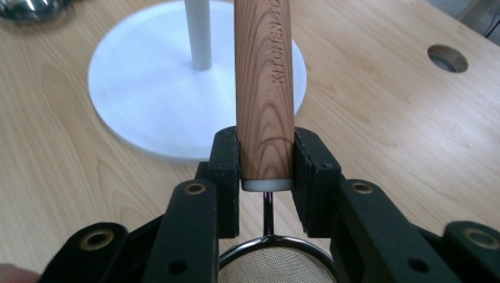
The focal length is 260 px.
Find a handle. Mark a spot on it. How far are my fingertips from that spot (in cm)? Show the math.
Where the fingertips would meet: pixel (269, 156), depth ≈ 11.2 cm
Handle: pixel (264, 84), depth ≈ 9.5 cm
Forward = object depth - fingertip depth = 9.5 - 11.2 = -1.7 cm
Right of the fingertips ≈ -0.3 cm
Down from the fingertips ≈ -2.8 cm
Distance = sqrt(forward^2 + right^2 + down^2) = sqrt((-1.7)^2 + (-0.3)^2 + (-2.8)^2) = 3.3 cm
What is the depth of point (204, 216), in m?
0.061
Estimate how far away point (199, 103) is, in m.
0.231
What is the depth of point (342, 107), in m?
0.258
